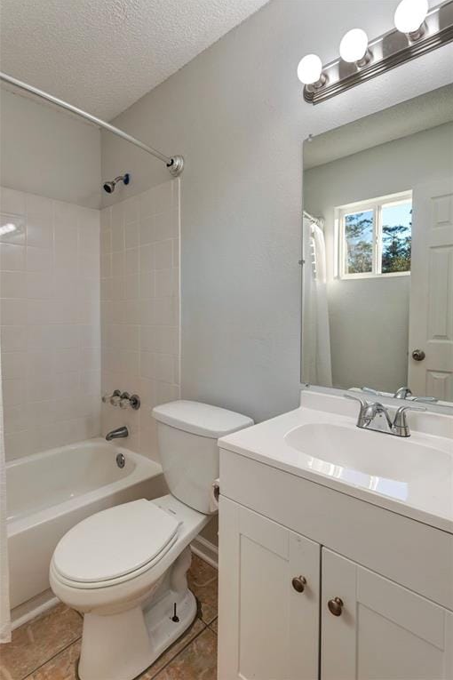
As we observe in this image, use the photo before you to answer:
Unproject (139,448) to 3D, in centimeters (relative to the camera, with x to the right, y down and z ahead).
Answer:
(-52, 65, 201)

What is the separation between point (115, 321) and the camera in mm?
2187

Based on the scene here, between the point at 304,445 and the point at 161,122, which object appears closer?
the point at 304,445

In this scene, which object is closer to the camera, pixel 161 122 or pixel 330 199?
pixel 330 199

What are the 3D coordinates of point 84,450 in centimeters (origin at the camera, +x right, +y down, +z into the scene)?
(-90, 70, 214)

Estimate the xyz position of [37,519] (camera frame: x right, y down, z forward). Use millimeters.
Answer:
(-788, 749, 1403)

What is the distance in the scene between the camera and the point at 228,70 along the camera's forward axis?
58.6 inches

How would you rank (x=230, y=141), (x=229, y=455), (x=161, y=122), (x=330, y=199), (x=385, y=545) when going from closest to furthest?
(x=385, y=545) < (x=229, y=455) < (x=330, y=199) < (x=230, y=141) < (x=161, y=122)

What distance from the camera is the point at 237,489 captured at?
3.05 feet

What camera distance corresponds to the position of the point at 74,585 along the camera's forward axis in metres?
0.99

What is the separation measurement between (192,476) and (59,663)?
0.76 metres

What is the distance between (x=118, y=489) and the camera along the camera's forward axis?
165 cm

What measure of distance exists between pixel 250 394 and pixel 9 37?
6.32ft

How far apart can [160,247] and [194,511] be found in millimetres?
1327

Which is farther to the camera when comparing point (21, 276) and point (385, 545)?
point (21, 276)

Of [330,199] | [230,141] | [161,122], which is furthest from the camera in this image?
[161,122]

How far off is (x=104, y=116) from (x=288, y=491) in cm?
238

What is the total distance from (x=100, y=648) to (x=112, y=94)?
255 cm

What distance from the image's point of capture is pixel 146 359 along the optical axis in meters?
1.97

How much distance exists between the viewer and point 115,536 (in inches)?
46.2

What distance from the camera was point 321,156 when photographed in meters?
1.20

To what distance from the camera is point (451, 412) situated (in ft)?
3.15

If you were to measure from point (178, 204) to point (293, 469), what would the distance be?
144 centimetres
